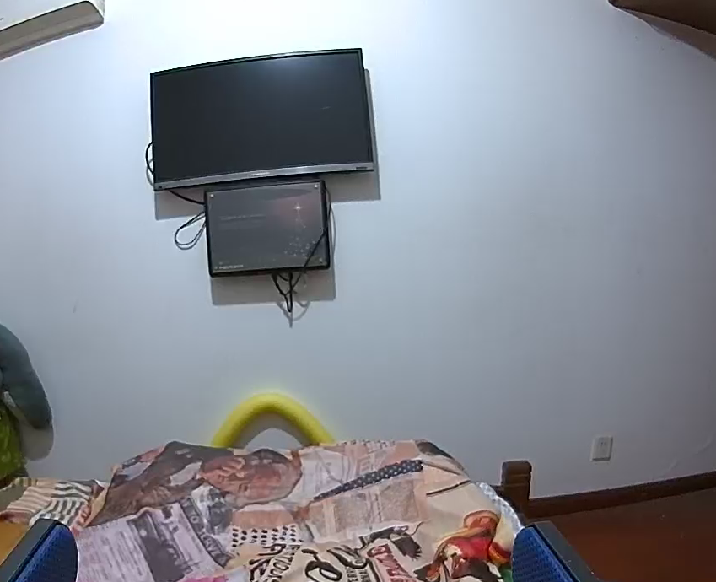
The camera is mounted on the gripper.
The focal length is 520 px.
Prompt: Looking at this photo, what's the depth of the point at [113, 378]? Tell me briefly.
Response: The distance between the lens and the point at [113, 378] is 1.68 m.

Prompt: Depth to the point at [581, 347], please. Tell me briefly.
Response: The distance from the camera to the point at [581, 347] is 1.78 m.

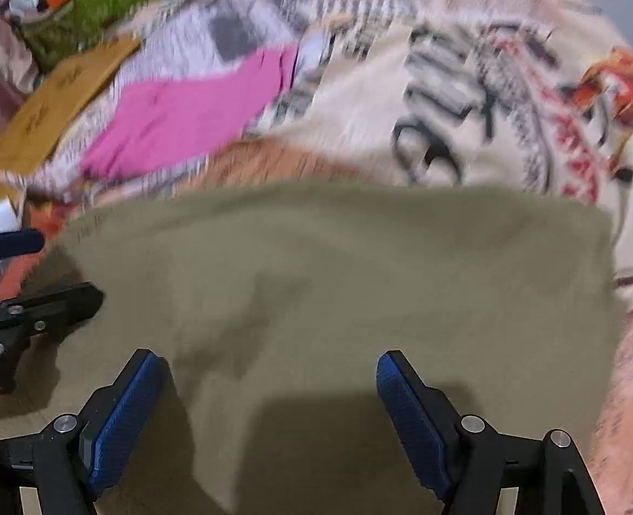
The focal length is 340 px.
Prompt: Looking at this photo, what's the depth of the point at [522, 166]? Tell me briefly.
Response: The distance between the lens and the point at [522, 166] is 0.18 m.

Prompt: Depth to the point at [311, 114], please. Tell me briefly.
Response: The distance from the camera to the point at [311, 114] is 0.22 m.

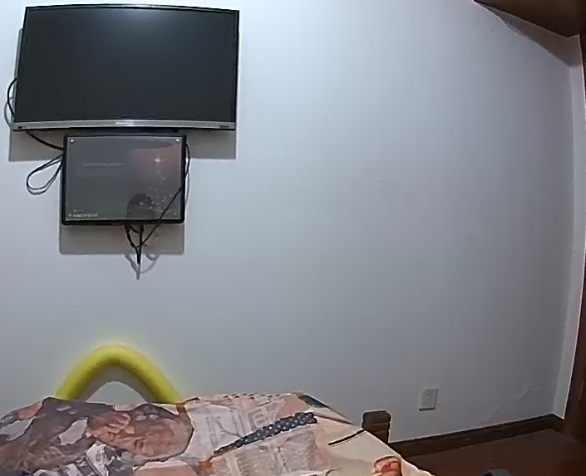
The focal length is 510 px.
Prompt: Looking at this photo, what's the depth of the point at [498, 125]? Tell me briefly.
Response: The distance between the lens and the point at [498, 125] is 2.11 m.

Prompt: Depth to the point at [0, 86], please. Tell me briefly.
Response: The distance from the camera to the point at [0, 86] is 1.45 m.

